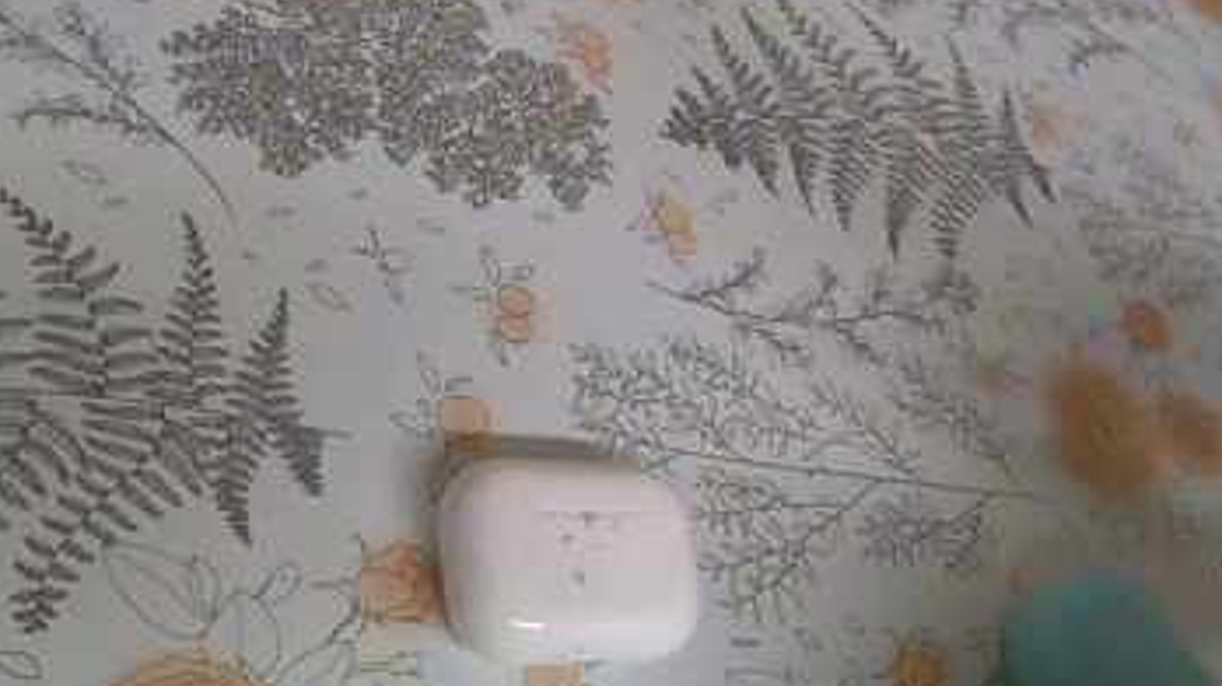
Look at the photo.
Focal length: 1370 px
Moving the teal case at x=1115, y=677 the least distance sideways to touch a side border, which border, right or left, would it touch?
right
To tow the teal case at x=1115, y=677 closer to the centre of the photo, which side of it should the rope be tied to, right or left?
left
